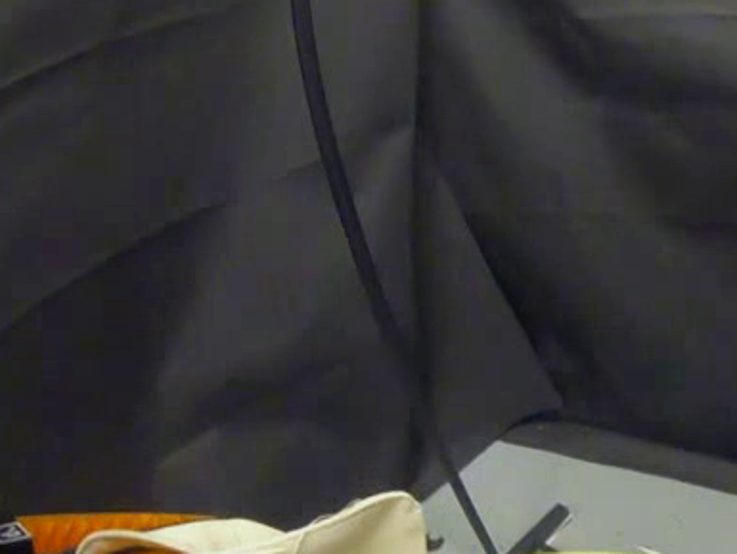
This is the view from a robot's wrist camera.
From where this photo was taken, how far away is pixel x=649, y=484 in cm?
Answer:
74.6
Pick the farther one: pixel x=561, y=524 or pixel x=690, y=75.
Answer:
pixel x=561, y=524
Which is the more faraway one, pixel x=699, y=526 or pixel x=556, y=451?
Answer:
pixel x=556, y=451
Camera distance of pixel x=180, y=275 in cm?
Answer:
68.2
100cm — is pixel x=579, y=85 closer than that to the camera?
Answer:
Yes
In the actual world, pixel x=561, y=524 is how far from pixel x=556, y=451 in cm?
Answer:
15.1
